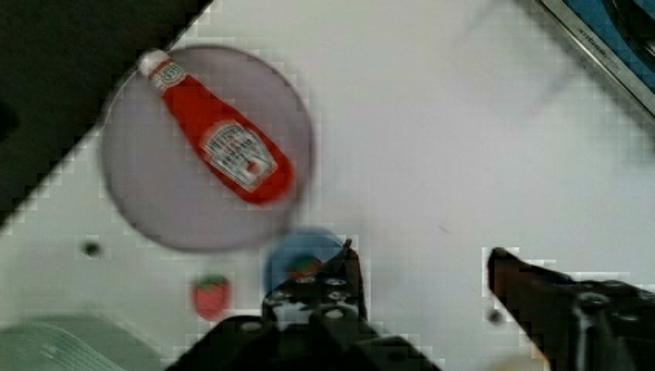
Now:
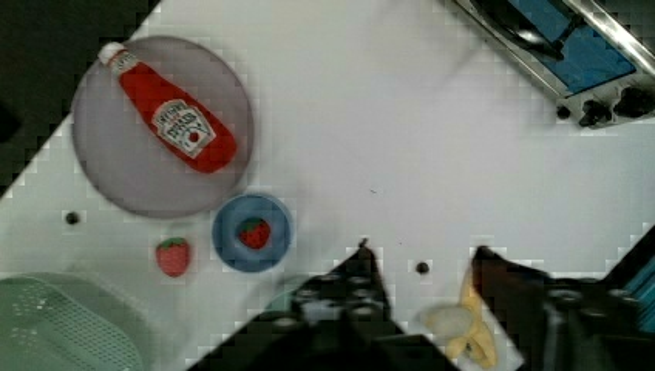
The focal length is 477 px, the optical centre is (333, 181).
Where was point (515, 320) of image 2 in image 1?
on the gripper
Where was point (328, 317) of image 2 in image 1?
on the gripper
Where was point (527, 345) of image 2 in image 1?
on the gripper
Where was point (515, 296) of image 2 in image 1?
on the gripper
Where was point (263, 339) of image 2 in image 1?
on the gripper
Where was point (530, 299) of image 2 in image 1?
on the gripper
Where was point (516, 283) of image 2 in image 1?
on the gripper
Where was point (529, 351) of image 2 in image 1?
on the gripper
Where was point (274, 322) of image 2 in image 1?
on the gripper
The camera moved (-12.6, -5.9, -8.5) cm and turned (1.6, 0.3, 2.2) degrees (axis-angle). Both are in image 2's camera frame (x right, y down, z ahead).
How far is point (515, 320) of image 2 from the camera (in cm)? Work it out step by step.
Same point in image 1: it moves with the camera, so can't triangulate
Estimated depth ≈ 13.2 cm
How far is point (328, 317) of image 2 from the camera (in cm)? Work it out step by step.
Same point in image 1: it moves with the camera, so can't triangulate
Estimated depth ≈ 11.3 cm
